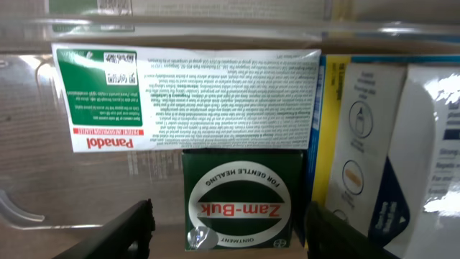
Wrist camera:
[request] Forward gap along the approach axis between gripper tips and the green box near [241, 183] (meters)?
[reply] 0.029
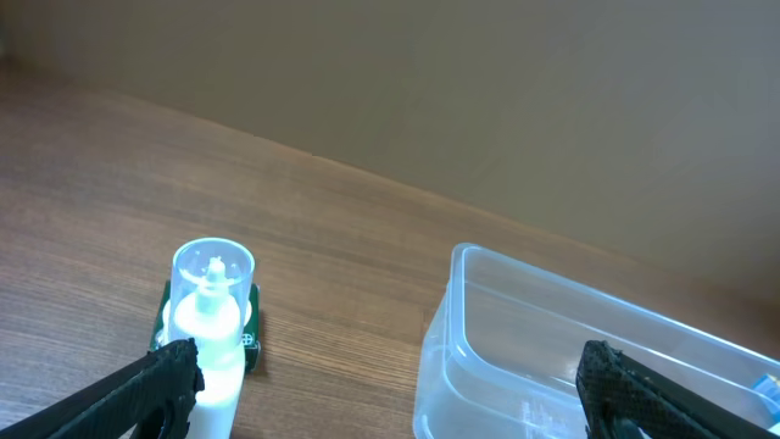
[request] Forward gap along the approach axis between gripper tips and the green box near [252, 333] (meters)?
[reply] 0.134
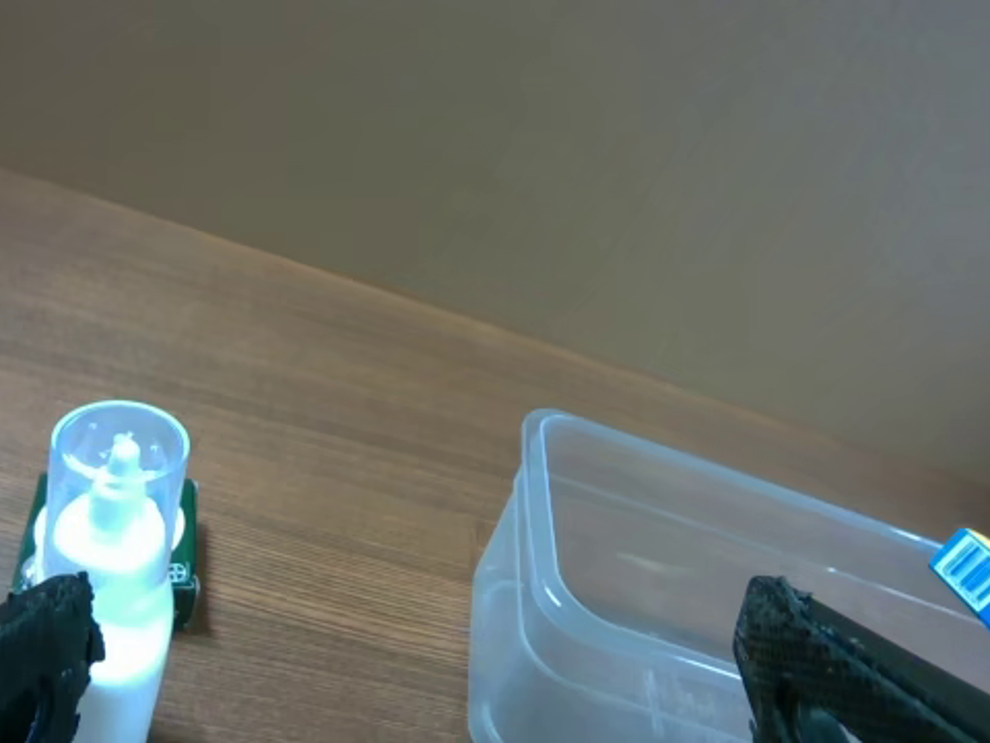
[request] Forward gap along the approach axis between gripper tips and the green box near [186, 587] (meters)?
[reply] 0.126
